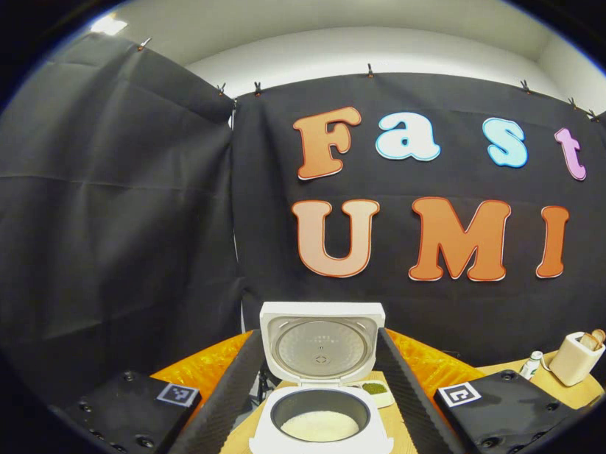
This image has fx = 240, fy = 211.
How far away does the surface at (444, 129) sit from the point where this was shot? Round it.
69 centimetres.

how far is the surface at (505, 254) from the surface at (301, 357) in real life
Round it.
74 centimetres.

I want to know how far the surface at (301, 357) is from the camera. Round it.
44 centimetres.

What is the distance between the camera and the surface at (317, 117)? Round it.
91 centimetres.

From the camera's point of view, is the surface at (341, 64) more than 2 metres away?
No.

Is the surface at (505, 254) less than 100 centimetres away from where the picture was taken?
Yes.

